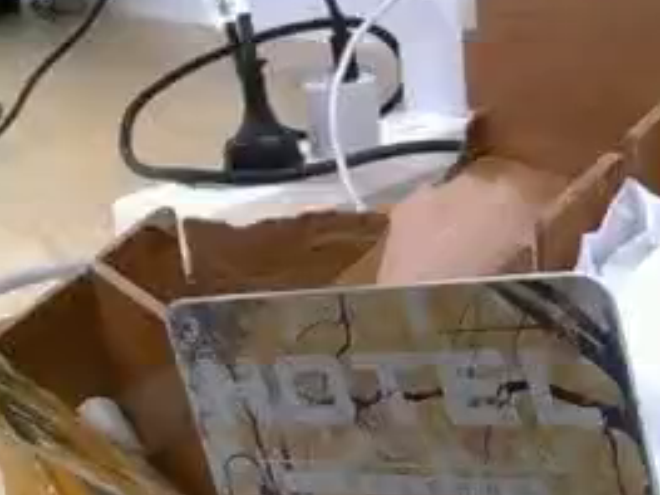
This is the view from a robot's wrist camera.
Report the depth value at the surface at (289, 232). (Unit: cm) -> 27.8
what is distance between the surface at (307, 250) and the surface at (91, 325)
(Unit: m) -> 0.061
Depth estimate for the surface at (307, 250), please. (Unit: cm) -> 28.1
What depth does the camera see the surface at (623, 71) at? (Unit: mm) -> 248
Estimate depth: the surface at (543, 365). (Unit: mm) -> 102
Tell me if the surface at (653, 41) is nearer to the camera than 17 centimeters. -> no
